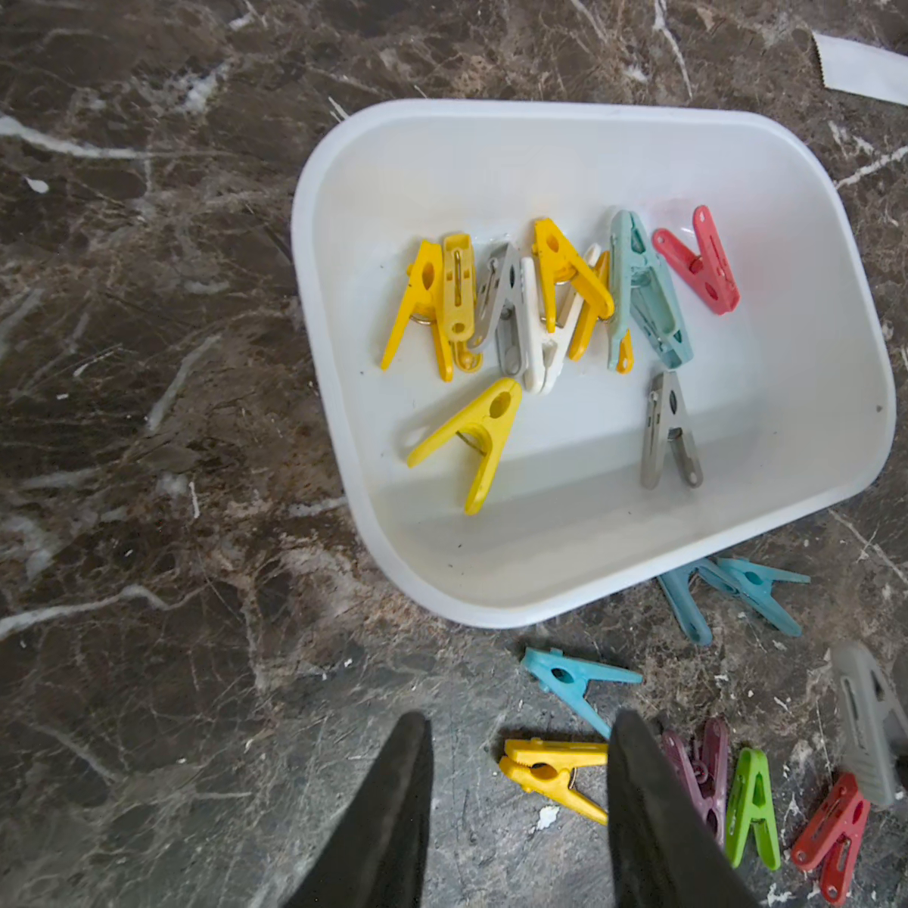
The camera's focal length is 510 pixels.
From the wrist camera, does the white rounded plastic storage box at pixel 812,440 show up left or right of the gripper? Right
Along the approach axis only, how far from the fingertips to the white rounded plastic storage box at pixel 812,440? 17.1 cm
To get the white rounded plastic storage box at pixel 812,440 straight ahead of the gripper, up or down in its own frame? Down
